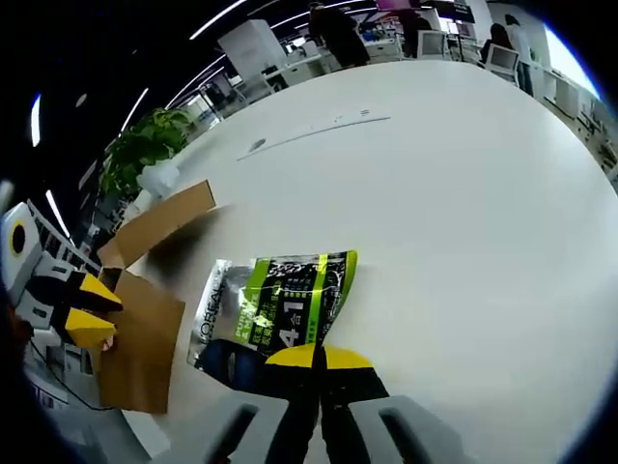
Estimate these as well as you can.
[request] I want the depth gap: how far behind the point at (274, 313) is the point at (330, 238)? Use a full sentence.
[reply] Subtracting the depth of the point at (274, 313) from that of the point at (330, 238) gives 29mm.
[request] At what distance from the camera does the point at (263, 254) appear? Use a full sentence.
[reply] The point at (263, 254) is at a depth of 192mm.
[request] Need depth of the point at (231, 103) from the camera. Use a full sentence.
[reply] The point at (231, 103) lies at roughly 3816mm from the camera.
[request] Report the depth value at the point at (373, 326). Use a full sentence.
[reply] The camera sees the point at (373, 326) at a depth of 121mm.
